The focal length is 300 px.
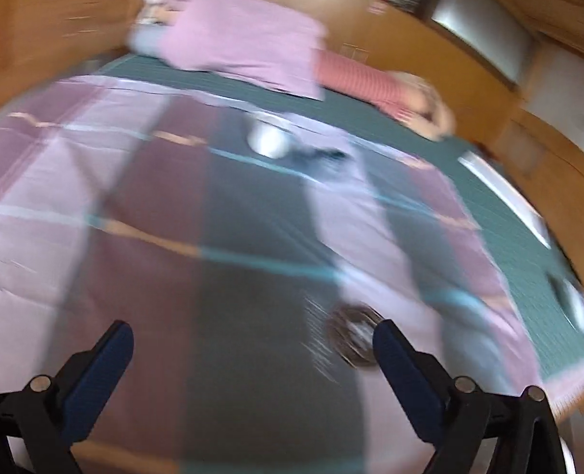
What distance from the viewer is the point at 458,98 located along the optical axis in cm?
134.7

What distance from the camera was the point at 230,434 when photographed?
0.181m

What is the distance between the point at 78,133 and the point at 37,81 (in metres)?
0.237

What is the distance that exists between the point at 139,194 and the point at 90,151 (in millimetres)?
124

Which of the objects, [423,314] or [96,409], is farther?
[423,314]

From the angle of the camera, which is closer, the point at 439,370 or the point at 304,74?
the point at 439,370

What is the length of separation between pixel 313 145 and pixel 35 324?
20.86 inches

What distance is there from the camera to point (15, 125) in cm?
28.8

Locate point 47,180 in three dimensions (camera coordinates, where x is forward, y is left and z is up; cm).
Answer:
(26.5, 29.6, 7.3)

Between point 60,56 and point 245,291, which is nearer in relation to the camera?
point 245,291

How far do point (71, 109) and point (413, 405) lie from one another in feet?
1.974

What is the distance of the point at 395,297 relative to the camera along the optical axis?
0.345 meters

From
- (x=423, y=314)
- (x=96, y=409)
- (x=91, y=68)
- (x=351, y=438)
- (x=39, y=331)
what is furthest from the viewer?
(x=91, y=68)

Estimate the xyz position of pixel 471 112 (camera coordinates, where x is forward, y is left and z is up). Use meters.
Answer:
(1.401, -1.091, 0.725)

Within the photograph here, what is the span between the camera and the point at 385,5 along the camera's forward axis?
1.027 m

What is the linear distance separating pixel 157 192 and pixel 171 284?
0.132 m

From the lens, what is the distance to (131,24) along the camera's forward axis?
2.212 feet

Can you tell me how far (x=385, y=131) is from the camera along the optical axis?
852mm

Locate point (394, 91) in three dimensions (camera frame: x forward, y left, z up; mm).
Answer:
(1007, -414, 560)

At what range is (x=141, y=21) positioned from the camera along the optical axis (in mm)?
712

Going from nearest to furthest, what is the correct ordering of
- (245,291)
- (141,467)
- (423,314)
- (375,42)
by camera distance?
(141,467) → (245,291) → (423,314) → (375,42)

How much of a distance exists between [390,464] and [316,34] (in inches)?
44.96

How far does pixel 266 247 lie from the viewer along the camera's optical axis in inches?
12.81
